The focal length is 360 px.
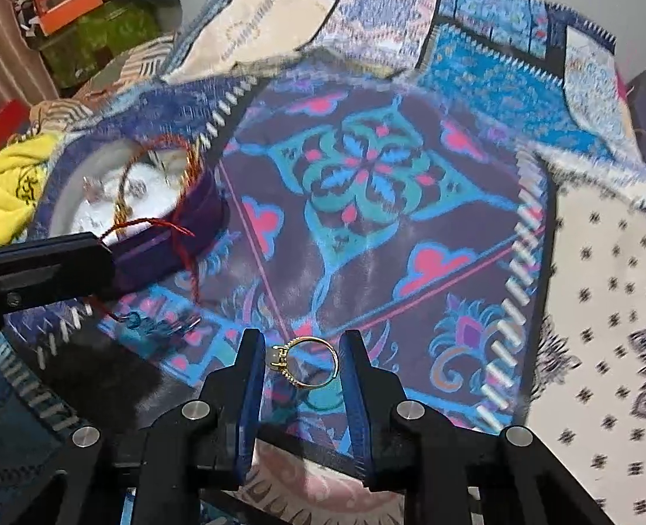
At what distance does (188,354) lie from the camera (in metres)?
0.15

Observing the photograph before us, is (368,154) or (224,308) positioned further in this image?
(368,154)

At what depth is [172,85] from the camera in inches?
10.71

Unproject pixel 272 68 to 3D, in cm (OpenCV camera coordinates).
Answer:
(-4.0, -16.1, 26.7)

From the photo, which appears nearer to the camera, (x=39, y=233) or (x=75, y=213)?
(x=75, y=213)

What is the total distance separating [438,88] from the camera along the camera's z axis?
0.34 m

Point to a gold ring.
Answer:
[308, 364]

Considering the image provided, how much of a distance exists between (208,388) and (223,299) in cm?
8.4

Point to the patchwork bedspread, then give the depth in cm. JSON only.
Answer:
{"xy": [366, 171], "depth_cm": 18.4}

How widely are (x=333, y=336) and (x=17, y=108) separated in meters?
1.33

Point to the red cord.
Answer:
(187, 257)

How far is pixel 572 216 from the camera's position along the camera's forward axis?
16.1cm

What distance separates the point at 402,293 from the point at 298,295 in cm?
4.8

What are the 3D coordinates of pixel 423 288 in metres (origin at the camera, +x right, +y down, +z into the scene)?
(0.046, 0.012, 0.159)

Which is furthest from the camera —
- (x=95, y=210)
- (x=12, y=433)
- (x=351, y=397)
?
(x=95, y=210)

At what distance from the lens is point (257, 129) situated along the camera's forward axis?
216 millimetres

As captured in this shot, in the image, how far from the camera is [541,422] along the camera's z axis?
0.12 m

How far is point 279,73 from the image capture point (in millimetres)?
253

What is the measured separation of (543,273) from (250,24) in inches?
21.44

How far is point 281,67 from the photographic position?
265 mm

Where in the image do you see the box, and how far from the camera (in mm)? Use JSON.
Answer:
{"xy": [203, 223], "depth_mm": 174}
